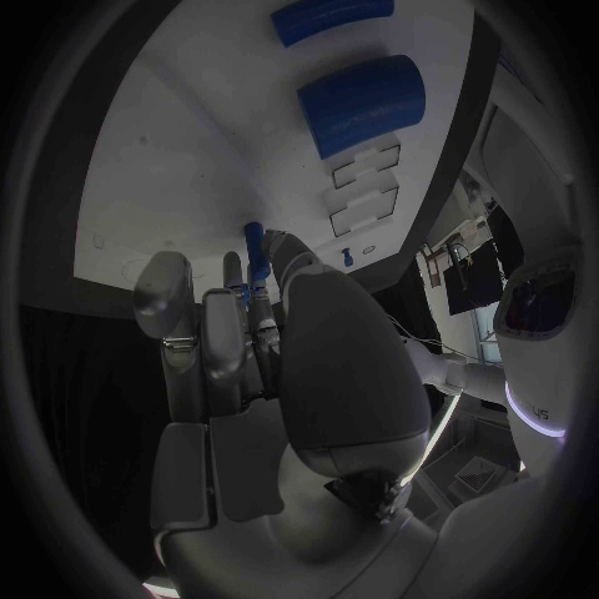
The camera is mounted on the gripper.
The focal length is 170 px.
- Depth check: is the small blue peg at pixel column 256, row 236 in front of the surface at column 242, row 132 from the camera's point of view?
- no
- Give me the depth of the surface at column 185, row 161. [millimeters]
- 69 millimeters
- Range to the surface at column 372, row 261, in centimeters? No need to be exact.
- 32 centimeters
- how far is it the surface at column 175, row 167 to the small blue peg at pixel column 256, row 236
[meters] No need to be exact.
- 0.07 meters
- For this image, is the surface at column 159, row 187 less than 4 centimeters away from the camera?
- no
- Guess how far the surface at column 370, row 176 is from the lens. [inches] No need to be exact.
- 4 inches
